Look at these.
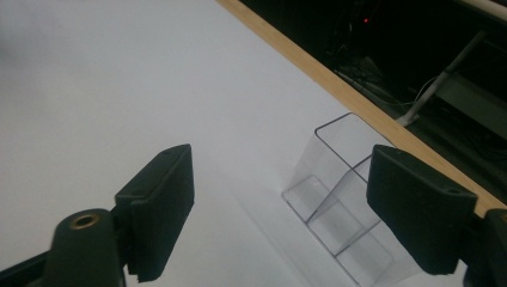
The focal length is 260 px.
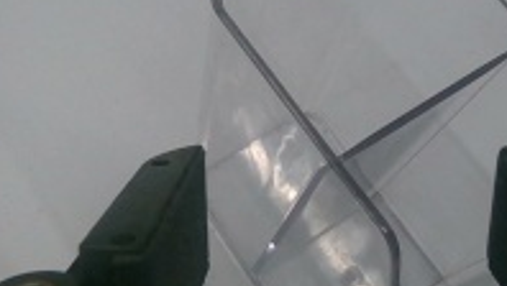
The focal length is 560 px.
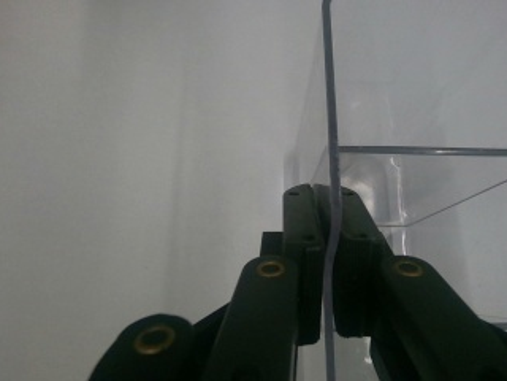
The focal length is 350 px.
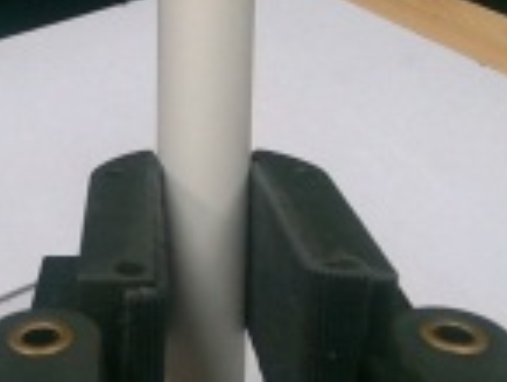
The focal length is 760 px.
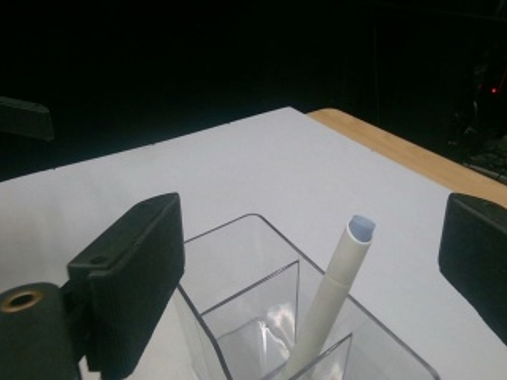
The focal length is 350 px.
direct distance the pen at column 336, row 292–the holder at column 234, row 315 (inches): 2.3
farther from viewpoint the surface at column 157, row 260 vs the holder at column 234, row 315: holder at column 234, row 315
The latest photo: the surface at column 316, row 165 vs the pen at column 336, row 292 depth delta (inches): 12.1
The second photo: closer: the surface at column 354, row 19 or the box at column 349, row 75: surface at column 354, row 19
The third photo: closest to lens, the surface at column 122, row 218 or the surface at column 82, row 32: surface at column 122, row 218
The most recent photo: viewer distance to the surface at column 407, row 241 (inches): 12.9
